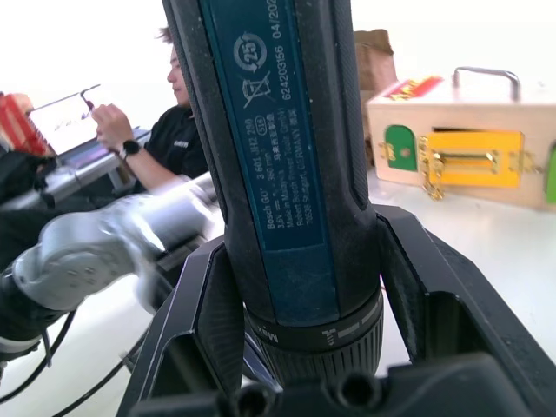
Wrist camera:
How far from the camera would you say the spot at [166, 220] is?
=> Relative to the camera, the spot at [166, 220] sits at a depth of 9.3 in.
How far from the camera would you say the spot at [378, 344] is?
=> Relative to the camera, the spot at [378, 344] sits at a depth of 3.6 in.
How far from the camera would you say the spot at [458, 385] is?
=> Relative to the camera, the spot at [458, 385] sits at a depth of 1.8 in.
